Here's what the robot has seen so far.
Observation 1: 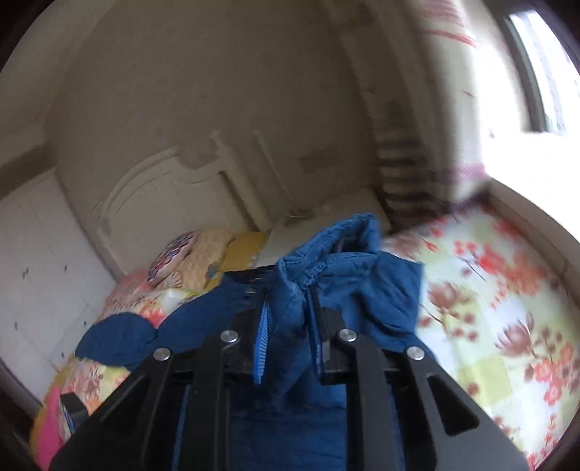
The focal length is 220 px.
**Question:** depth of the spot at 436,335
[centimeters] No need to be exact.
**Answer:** 17 cm.

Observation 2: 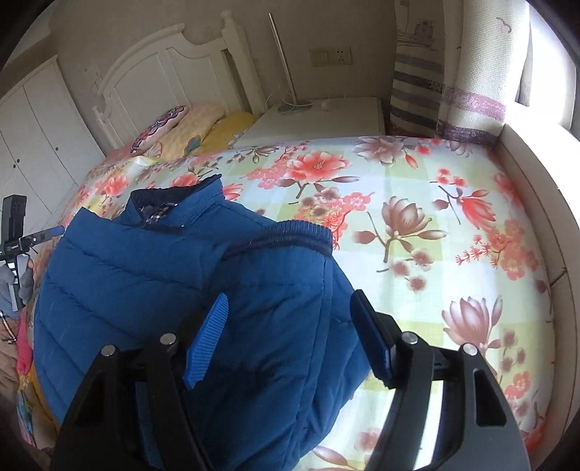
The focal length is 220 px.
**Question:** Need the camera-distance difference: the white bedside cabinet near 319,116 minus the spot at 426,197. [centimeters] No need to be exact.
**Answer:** 52 cm.

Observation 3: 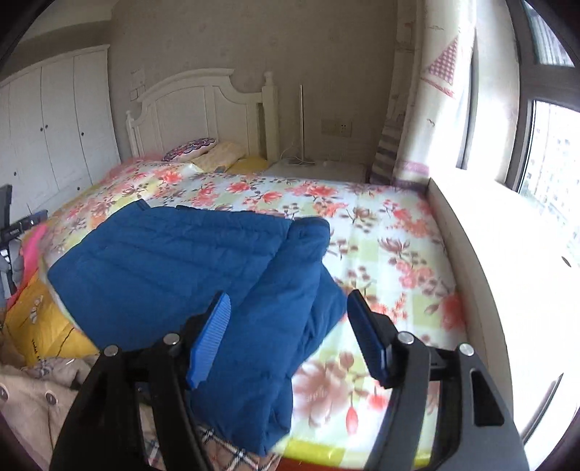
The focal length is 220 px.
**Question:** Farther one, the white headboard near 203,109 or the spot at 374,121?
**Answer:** The white headboard near 203,109.

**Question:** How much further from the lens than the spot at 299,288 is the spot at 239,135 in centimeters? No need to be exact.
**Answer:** 107 cm.

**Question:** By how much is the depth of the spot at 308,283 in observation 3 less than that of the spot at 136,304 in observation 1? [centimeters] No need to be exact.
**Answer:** 25 cm.

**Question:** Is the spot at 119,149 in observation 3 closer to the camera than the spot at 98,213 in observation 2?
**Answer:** No.

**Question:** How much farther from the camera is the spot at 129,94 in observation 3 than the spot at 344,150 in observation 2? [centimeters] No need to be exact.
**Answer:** 110 cm.

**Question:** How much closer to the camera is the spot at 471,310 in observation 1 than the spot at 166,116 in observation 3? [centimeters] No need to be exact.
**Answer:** 122 cm.

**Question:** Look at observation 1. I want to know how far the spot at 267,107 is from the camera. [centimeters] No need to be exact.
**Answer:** 88 cm.

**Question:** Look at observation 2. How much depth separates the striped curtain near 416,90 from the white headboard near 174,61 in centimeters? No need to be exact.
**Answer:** 33 cm.

